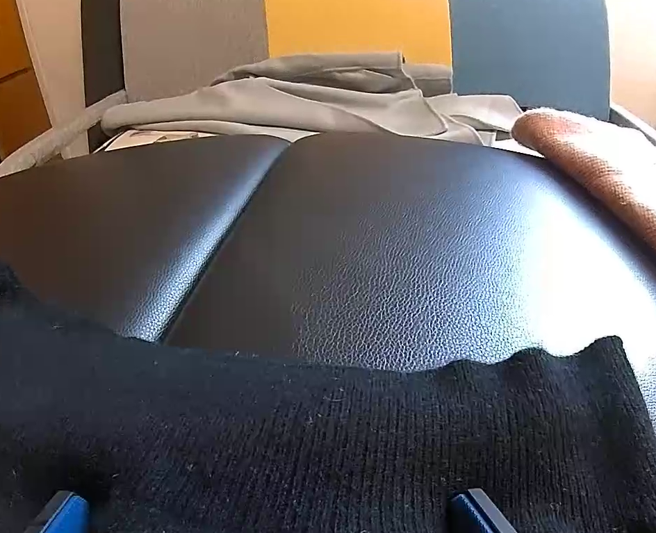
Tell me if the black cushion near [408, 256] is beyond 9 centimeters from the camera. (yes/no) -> Yes.
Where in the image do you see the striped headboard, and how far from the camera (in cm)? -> [360, 12], 78.2 centimeters
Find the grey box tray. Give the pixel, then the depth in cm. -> This photo doesn't show any grey box tray.
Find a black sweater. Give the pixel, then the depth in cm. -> [269, 471], 10.0 centimeters
